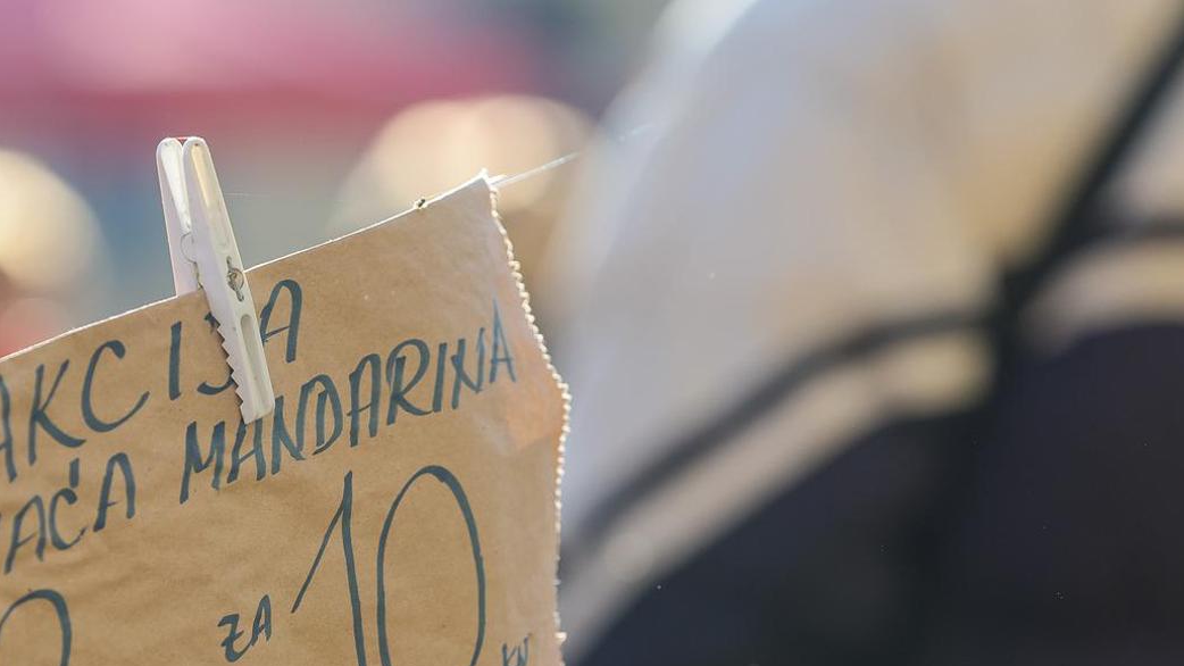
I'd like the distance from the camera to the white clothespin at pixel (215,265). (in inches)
30.1

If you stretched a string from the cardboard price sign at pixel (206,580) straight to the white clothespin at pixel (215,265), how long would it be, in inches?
3.1

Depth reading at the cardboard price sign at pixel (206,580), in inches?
30.4

